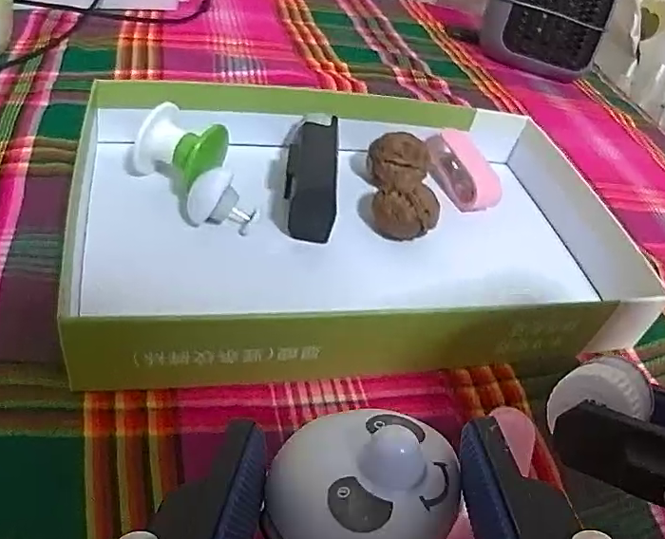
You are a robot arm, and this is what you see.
Prompt: the depth at the surface at column 457, row 135?
Response: 30.2cm

Prompt: How far apart are the surface at column 500, row 28 and the surface at column 457, row 135 in real space, point to point?
Response: 23.0cm

Prompt: How far back from the lens is the surface at column 197, row 420?
Response: 17.7cm

Prompt: Quick one: depth of the surface at column 34, row 310?
Response: 19.1cm

Prompt: depth of the surface at column 326, row 410 relative to the surface at column 78, row 473, how much more
Response: 3.7cm

Prompt: Give me the depth of the surface at column 201, row 121.
Response: 27.4cm

Prompt: depth of the surface at column 500, row 28
Response: 46.6cm

